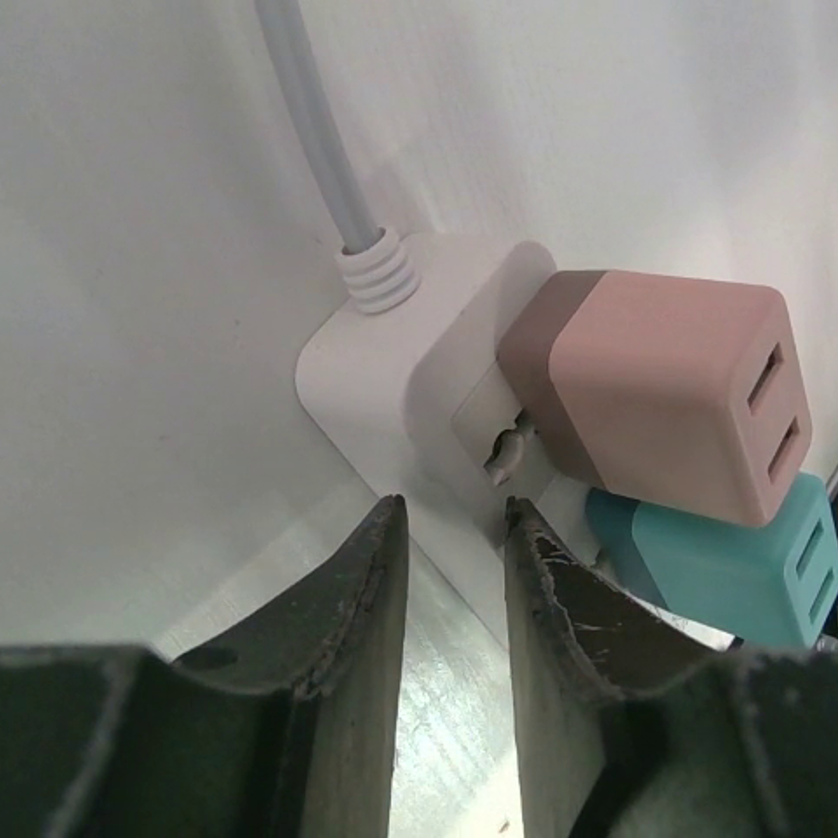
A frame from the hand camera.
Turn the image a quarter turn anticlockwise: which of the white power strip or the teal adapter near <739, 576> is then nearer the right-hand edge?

The teal adapter

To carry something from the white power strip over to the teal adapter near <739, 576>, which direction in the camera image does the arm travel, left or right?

Right

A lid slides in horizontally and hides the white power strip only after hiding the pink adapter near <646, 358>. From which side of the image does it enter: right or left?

Right

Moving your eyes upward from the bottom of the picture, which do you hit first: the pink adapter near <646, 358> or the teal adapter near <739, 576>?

The teal adapter

